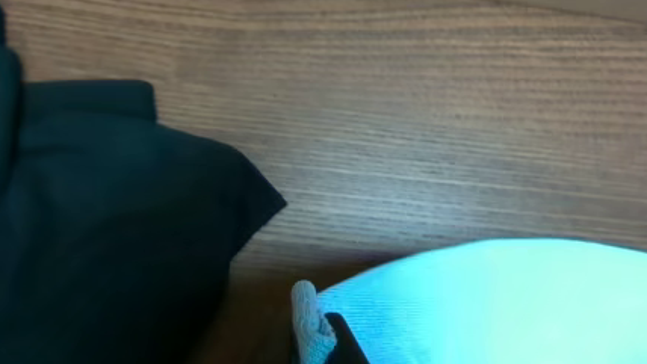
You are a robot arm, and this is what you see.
<question>Compare the depth of the point at (62, 343) and the point at (369, 169); which is closer to the camera? Tell me briefly.</question>
<answer>The point at (62, 343), by the look of it.</answer>
<question>Compare the depth of the point at (0, 206) and the point at (434, 144); which is closer to the camera? Tell me briefly.</question>
<answer>The point at (0, 206), by the look of it.</answer>
<question>depth from camera for the point at (247, 68)
Tell me briefly.</question>
<answer>That's 28.5 cm.</answer>
<question>what is distance of the point at (411, 88) to the camera
Tell me briefly.</question>
<answer>It's roughly 29.3 cm from the lens.</answer>
<question>Can you estimate how far the point at (62, 343) is from the point at (345, 239)? Tell me briefly.</question>
<answer>About 15.1 cm, straight-line.</answer>
<question>What's the depth of the point at (345, 239) in this frame? Tell me briefly.</question>
<answer>Depth: 27.4 cm.</answer>
<question>what's the real distance the point at (411, 88) to the point at (434, 144)
Tell me briefly.</question>
<answer>They're about 3.6 cm apart.</answer>
